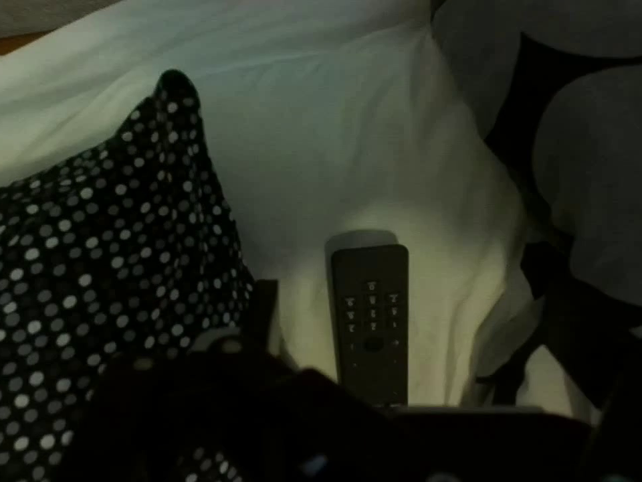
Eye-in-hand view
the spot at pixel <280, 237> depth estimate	31.1 cm.
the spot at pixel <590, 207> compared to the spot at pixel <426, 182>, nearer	The spot at pixel <590, 207>.
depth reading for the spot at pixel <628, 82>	21.7 cm.
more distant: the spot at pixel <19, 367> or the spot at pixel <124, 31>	The spot at pixel <124, 31>.
